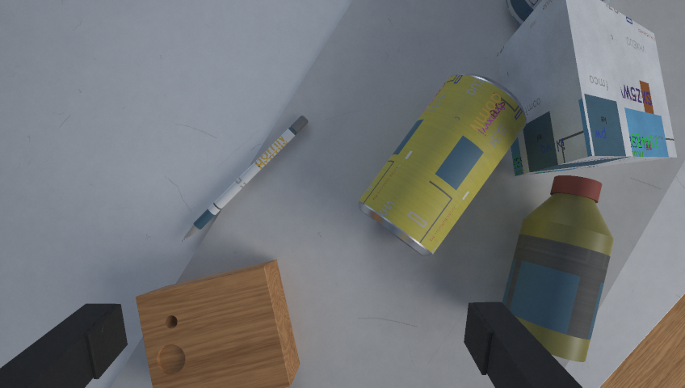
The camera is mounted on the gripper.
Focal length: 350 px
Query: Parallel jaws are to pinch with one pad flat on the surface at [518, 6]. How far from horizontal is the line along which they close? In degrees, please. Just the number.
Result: 0
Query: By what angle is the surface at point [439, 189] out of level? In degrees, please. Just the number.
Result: 10
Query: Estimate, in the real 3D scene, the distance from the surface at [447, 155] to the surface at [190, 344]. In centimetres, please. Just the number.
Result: 22.5
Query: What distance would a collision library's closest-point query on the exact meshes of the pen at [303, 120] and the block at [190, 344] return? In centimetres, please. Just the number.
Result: 3.3
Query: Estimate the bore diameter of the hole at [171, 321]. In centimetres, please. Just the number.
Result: 0.9
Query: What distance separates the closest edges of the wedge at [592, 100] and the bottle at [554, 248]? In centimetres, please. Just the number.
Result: 0.5
